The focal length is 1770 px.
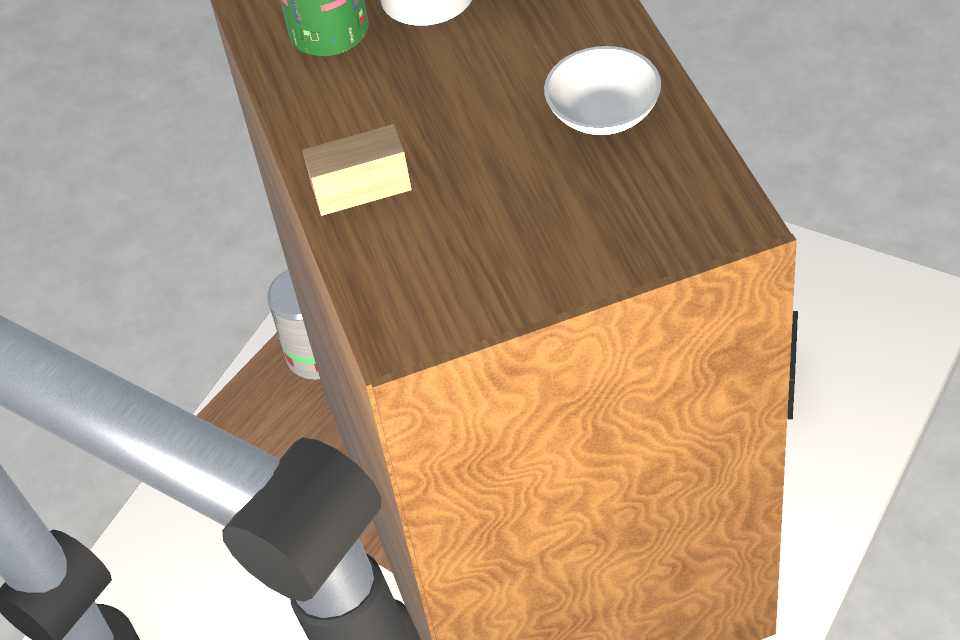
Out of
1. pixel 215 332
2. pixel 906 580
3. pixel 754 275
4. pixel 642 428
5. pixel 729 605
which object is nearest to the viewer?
pixel 754 275

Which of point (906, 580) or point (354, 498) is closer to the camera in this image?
point (354, 498)

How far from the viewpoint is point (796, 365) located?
72.45 inches

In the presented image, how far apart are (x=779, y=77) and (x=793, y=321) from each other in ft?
4.680

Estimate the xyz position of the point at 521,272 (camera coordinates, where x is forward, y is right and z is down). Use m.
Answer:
(1.226, 0.029, -0.033)

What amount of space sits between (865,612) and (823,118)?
964 millimetres

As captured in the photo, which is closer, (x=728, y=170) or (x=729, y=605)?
(x=728, y=170)

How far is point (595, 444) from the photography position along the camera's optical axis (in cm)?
131.6

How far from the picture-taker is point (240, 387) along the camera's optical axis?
6.226 ft

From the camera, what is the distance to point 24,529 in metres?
1.518

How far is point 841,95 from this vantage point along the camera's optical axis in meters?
3.090

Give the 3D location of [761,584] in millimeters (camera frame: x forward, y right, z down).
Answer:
(1568, 249, 234)

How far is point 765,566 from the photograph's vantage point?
154.6cm

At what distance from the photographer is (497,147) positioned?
1.304 m

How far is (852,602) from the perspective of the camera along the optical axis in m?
2.474

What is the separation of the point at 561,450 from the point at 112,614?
597 mm

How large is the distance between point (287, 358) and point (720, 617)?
1.841 feet
